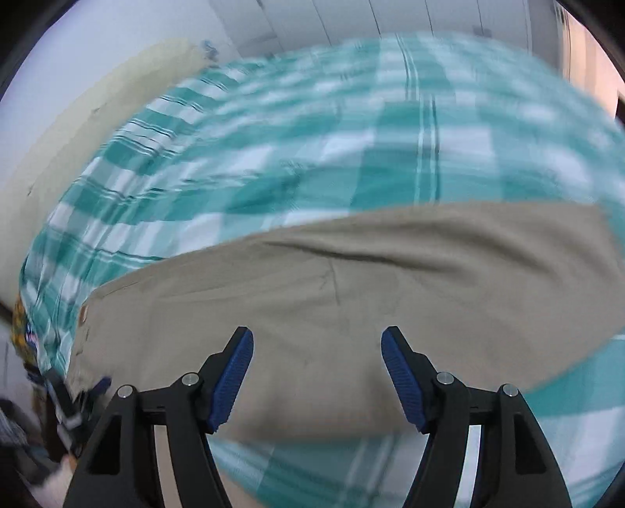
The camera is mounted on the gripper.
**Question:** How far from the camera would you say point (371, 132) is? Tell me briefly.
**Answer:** Roughly 312 millimetres from the viewpoint.

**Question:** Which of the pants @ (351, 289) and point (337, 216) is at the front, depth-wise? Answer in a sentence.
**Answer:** Pretty sure it's the pants @ (351, 289).

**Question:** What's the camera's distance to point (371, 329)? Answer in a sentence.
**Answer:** It's about 190 millimetres away.

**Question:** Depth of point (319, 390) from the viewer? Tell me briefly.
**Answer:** Somewhere near 180 millimetres.

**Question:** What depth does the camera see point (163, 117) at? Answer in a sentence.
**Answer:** It's about 594 millimetres away.

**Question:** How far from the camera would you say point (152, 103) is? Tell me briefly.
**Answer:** Maybe 588 millimetres.

